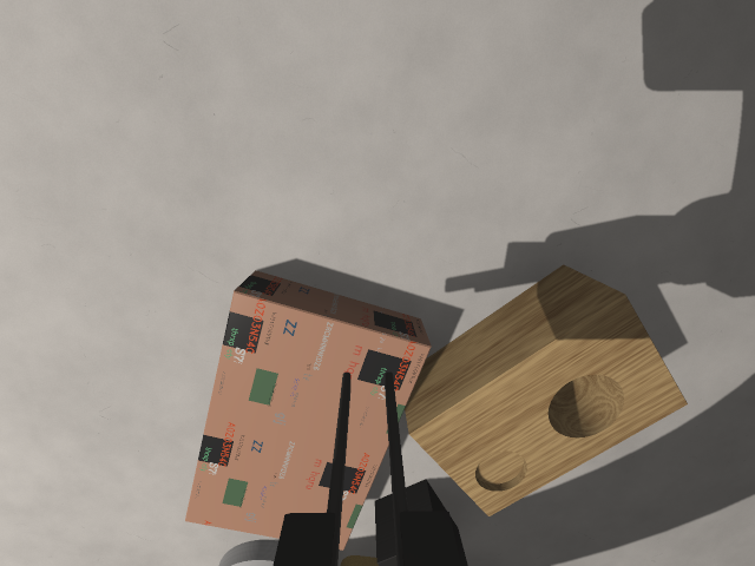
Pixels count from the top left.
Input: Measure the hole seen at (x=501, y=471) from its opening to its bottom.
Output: 0.5 cm
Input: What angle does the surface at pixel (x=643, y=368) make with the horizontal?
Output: 0°
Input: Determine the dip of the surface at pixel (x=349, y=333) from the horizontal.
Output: 0°
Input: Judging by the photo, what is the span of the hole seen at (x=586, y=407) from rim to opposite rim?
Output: 4.6 cm
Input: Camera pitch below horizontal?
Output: 71°
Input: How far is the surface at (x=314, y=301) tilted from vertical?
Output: 0°
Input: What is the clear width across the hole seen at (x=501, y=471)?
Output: 3.4 cm
